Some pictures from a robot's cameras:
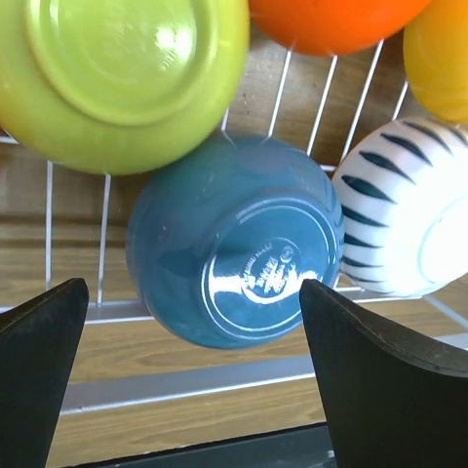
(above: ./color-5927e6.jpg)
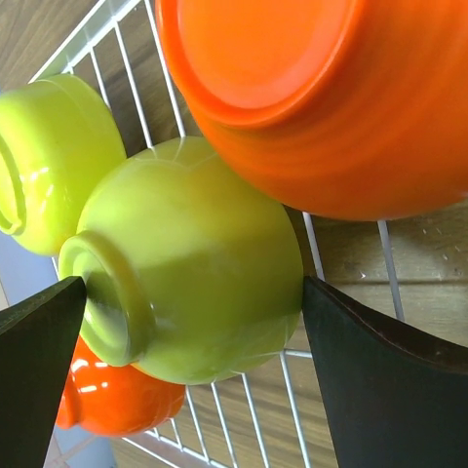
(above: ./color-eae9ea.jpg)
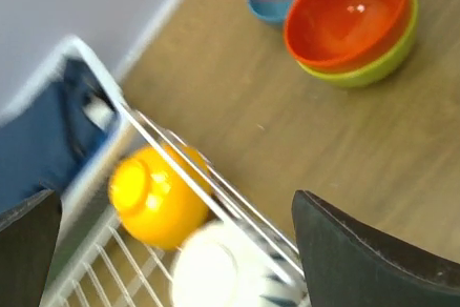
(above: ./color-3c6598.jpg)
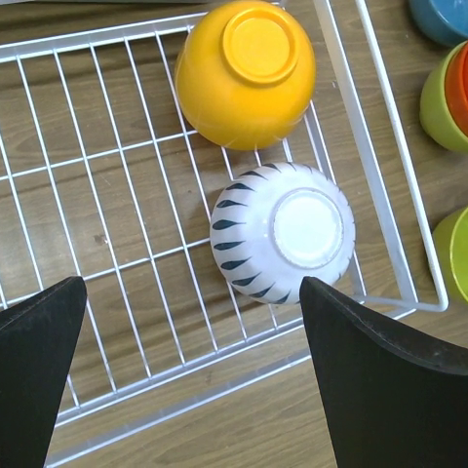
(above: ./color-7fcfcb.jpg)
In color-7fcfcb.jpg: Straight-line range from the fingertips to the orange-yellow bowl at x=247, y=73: seventeen centimetres.
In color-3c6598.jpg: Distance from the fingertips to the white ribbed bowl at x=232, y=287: seventeen centimetres.
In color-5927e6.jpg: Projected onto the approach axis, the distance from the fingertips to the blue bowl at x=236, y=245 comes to two centimetres.
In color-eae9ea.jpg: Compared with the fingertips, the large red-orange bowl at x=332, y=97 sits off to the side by three centimetres right.
